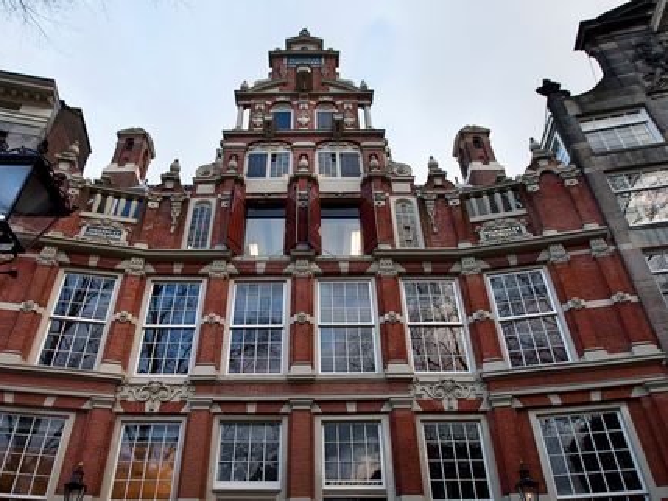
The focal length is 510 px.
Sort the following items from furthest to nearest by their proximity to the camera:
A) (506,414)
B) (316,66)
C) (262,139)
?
(316,66) > (262,139) > (506,414)

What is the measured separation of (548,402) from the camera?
12166 millimetres

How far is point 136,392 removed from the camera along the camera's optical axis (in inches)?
482

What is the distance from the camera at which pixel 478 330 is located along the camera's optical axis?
13427 millimetres

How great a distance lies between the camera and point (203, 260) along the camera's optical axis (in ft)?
47.6

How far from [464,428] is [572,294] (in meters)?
4.58

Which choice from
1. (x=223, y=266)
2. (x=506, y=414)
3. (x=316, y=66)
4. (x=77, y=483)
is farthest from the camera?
(x=316, y=66)

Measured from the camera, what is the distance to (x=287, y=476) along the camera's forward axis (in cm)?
1129

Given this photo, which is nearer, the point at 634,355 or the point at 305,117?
the point at 634,355

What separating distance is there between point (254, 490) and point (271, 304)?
4802 millimetres

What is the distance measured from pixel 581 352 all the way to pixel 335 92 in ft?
41.0

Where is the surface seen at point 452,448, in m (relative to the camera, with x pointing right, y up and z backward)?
(2.70, -4.56, -11.92)

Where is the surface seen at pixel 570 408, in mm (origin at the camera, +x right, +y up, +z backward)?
(5452, -3654, -12124)

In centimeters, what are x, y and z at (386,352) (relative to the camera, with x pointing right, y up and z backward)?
(132, -258, -1306)

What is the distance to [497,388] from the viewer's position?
12441 millimetres

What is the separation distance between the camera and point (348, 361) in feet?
43.4

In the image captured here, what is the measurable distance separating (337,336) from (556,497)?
19.8ft

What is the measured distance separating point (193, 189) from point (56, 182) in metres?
11.2

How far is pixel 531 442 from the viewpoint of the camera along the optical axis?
38.5ft

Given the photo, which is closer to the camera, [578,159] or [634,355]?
[634,355]

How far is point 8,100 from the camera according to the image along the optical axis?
17321mm

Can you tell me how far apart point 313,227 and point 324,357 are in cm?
389

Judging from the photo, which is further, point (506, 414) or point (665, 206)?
point (665, 206)
